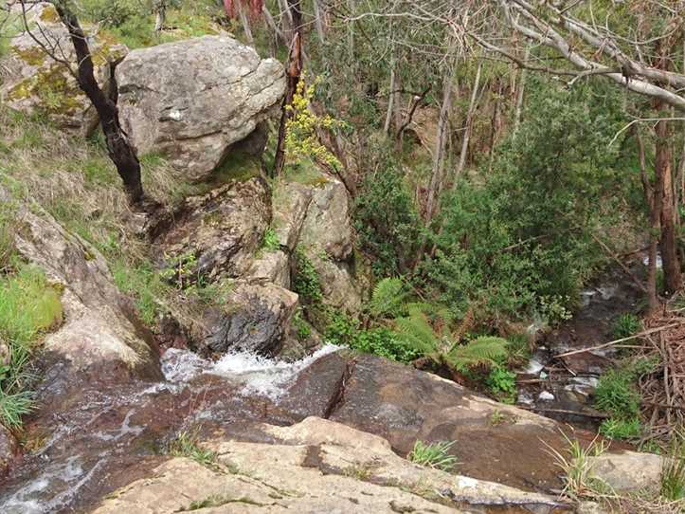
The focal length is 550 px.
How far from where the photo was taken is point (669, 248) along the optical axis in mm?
9524

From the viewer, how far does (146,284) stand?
6.23 meters

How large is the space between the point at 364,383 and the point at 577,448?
88.5 inches

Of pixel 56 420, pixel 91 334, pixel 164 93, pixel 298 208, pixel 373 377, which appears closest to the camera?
pixel 56 420

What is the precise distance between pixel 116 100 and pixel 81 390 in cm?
480

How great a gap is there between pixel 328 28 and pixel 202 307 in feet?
23.6

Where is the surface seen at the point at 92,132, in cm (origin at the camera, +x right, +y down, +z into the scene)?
(-354, -177, 772)

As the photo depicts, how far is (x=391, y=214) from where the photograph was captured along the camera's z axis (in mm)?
10079

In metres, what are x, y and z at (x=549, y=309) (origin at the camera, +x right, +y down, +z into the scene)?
(3.40, 0.87, 9.19)

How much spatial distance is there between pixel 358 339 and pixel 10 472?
5.48 meters

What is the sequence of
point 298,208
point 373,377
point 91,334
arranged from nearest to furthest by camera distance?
point 91,334
point 373,377
point 298,208

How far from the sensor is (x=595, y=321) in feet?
33.1

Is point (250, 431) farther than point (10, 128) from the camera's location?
No

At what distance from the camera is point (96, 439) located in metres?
3.65

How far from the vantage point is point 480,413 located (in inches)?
205

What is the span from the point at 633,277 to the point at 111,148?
875 cm

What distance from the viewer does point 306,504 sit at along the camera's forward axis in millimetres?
2966

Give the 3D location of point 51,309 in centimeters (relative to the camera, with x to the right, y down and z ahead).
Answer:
(-233, 42, 435)

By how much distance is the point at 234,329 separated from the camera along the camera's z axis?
6.11 metres

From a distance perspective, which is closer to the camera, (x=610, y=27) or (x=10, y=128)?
(x=10, y=128)

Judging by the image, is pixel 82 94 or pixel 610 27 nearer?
pixel 82 94

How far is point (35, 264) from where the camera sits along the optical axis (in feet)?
15.5

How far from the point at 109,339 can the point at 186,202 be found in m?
3.05
